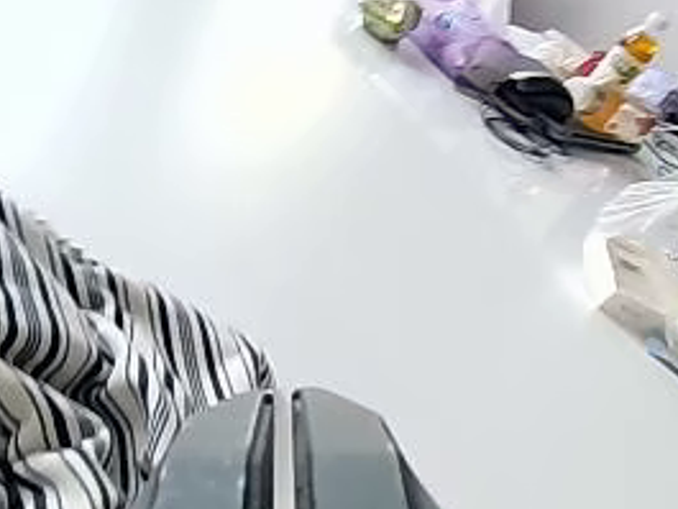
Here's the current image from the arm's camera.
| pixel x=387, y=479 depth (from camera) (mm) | 72 |
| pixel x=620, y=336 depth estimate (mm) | 651 |
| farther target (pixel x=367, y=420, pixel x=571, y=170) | pixel x=571, y=170 |
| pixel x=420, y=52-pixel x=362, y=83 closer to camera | pixel x=362, y=83 |
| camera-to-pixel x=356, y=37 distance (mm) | 911 |
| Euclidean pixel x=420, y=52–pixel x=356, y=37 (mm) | 126 |
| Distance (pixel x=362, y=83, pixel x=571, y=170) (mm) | 320 |
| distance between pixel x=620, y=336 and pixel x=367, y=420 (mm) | 614 |
